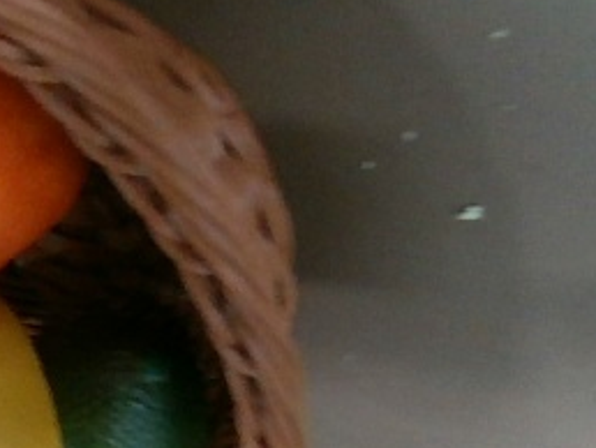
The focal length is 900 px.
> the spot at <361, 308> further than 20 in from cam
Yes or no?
No.
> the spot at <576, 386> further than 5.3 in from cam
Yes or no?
Yes.
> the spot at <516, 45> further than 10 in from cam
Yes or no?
No.
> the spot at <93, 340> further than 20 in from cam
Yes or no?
No.
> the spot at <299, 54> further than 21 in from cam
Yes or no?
No.
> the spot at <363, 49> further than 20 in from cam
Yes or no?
No.
